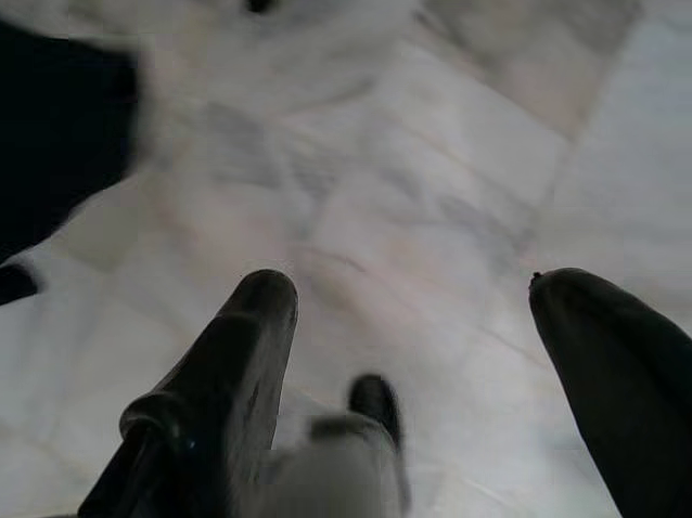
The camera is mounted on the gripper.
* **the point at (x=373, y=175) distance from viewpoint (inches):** 25.3
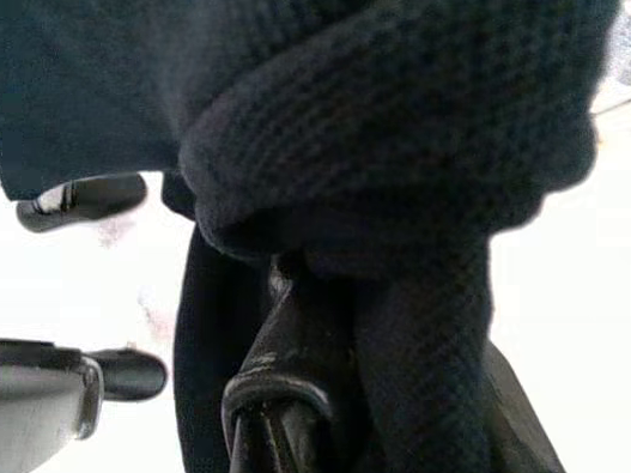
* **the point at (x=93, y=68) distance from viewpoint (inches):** 3.5
